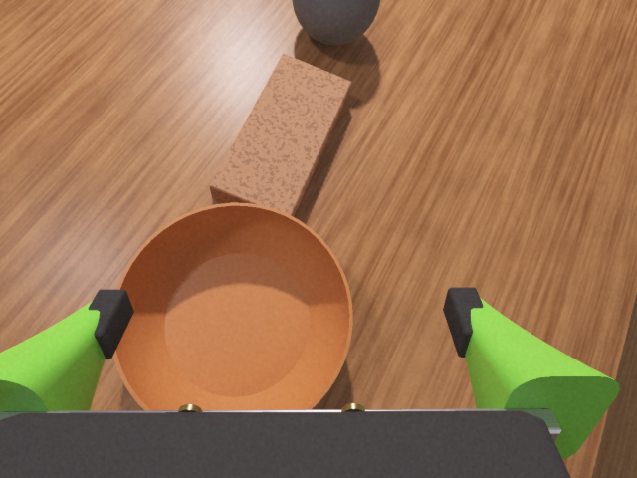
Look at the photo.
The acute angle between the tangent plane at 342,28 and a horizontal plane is 87 degrees.
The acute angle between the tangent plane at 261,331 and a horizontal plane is 0 degrees.
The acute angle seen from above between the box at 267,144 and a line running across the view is 69 degrees.
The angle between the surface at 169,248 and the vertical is 26 degrees.
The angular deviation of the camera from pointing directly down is 21 degrees.
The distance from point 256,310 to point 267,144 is 109mm.
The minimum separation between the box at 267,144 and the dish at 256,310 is 9mm.
